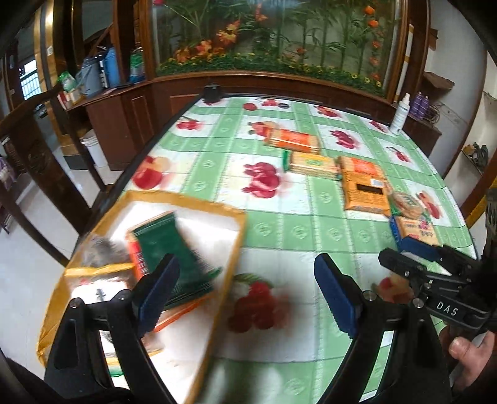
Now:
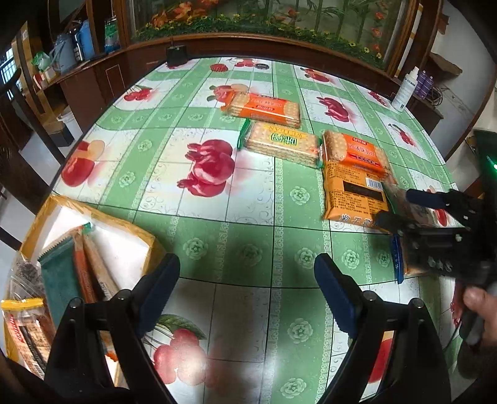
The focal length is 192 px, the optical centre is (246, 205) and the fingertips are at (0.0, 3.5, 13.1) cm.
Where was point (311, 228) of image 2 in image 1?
[336, 216]
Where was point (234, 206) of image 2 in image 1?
[285, 204]
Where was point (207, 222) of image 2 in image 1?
[268, 213]
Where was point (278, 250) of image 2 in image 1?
[316, 229]
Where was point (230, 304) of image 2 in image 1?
[290, 262]
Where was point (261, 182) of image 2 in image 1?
[299, 190]
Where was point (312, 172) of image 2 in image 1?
[332, 183]
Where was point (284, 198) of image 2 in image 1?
[315, 199]
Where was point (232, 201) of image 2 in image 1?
[282, 201]
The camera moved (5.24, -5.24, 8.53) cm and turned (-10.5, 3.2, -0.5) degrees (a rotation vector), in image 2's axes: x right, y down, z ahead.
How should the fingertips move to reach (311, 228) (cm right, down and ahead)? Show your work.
Same point in image 1: (336, 216)
Lens distortion: small
Without the rotation = (336, 216) rotated by (10.5, -3.2, 0.5) degrees = (324, 182)
Parallax in y = 182 - 228 = -46 px
Pixels from centre = 182 - 205 = -23 px
Depth = (focal length * move down - pixels from centre * move ahead) / parallax = (192 * (-5.24) - (-23) * 8.53) / (-46) = (-1006.08 - (-196.19)) / (-46) = -809.89 / (-46) = 17.6 cm
Right of the camera: about 6.3 cm
Down from the camera: about 2.2 cm
From the fingertips = (right, down, depth) - fingertips = (6.3, 2.2, 17.6) - (0.0, 3.5, 13.1) = (6.3, -1.3, 4.5) cm
Between the fingers? no
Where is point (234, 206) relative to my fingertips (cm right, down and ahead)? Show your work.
Same point in image 1: (285, 204)
Lens distortion: small
Without the rotation = (285, 204) rotated by (10.5, -3.2, 0.5) degrees = (275, 169)
Parallax in x = 275 - 234 = 41 px
Pixels from centre = 275 - 246 = 29 px
Depth = (focal length * move right - pixels from centre * move ahead) / parallax = (192 * 5.24 - 29 * 8.53) / 41 = (1006.08 - 247.37) / 41 = 758.71 / 41 = 18.5 cm
Right of the camera = (x - centre x) * depth / focal length = (234 - 246) * 18.5 / 192 = -1.2 cm
Down from the camera = (y - centre y) * depth / focal length = (206 - 205) * 18.5 / 192 = 0.1 cm
From the fingertips = (right, down, depth) - fingertips = (-1.2, 0.1, 18.5) - (0.0, 3.5, 13.1) = (-1.2, -3.4, 5.4) cm
Between the fingers? no
